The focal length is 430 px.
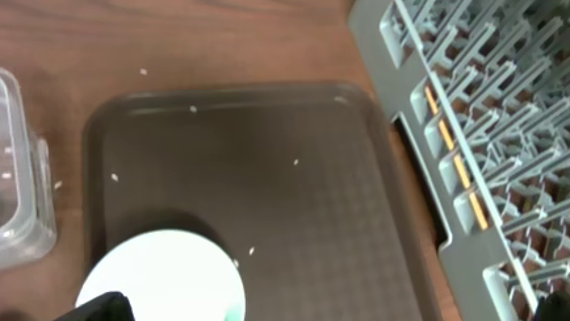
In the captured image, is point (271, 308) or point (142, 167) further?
point (142, 167)

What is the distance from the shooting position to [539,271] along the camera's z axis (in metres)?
0.424

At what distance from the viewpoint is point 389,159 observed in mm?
460

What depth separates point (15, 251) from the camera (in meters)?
0.354

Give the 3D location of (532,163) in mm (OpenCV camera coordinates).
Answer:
(285, 4, 459)

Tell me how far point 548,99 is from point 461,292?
0.991ft

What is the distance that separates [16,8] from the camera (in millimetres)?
476

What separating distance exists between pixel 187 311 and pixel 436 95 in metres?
0.298

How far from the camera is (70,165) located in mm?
415

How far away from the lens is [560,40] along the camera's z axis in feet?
1.768

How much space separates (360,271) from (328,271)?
3.2cm

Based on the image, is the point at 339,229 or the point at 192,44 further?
the point at 192,44

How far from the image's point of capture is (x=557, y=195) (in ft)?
1.569

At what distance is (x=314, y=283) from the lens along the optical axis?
0.401 m

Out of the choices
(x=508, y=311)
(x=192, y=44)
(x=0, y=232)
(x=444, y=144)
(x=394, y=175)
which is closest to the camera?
(x=0, y=232)

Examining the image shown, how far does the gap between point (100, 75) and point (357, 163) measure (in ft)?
0.918

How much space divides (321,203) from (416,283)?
12.5cm

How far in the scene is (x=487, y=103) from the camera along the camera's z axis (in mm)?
520

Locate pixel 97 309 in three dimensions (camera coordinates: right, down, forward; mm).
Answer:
(-36, 29, 86)

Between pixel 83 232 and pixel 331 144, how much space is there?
249 mm

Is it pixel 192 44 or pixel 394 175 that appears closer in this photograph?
pixel 394 175

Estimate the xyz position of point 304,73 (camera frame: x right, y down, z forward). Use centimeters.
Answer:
(2.4, -10.1, 49.8)

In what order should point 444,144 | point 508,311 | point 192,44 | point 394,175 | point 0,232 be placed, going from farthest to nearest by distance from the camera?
point 192,44 → point 394,175 → point 444,144 → point 508,311 → point 0,232
